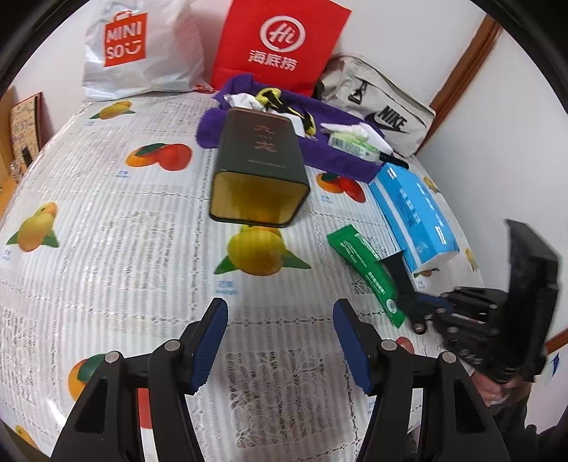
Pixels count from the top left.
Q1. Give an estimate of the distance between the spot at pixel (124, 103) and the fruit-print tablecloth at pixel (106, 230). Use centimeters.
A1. 28.2 cm

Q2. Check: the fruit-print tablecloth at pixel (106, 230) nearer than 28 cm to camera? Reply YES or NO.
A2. YES

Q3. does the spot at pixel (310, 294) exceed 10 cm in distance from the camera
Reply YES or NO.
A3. YES

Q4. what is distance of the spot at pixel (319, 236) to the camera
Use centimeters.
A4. 23.0 cm

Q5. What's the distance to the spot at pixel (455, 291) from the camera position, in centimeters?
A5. 17.5 cm

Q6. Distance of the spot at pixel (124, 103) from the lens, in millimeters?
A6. 246 mm

